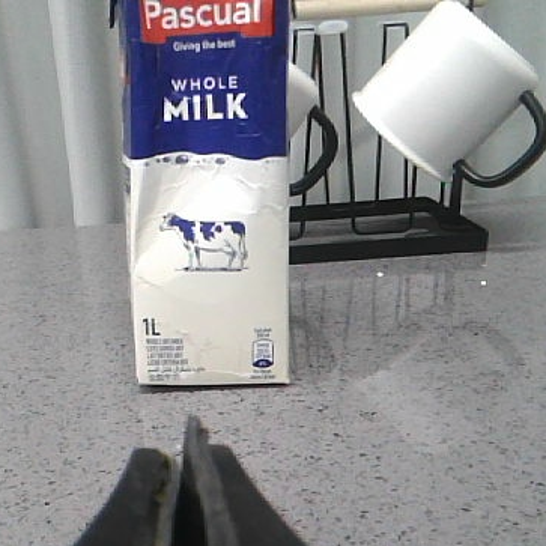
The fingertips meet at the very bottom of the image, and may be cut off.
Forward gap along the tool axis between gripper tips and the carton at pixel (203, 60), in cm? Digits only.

23.0

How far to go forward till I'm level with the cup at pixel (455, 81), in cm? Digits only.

40.5

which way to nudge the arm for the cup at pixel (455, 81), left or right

right

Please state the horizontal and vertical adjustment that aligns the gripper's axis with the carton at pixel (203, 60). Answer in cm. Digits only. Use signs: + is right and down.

[+1.5, -6.9]

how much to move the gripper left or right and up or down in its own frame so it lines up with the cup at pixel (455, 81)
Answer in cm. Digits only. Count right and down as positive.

[+18.4, -5.4]

